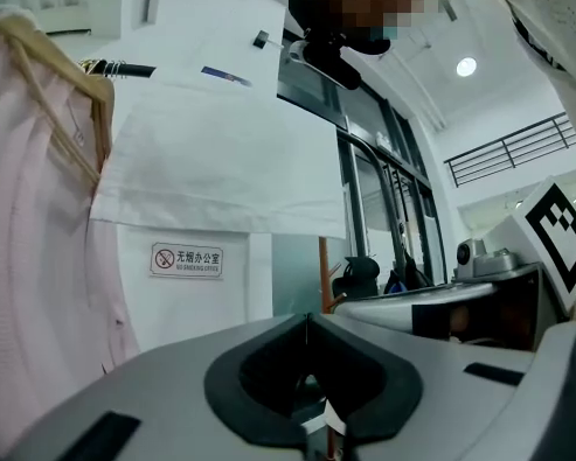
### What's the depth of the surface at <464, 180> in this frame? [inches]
125.6 inches

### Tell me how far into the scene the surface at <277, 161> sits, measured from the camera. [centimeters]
29.8 centimeters

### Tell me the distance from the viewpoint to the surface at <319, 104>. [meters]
1.508 meters

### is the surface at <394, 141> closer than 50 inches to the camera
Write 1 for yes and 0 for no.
0

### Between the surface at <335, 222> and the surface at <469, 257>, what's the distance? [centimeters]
24.8 centimeters

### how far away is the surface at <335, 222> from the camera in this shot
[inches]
13.5 inches

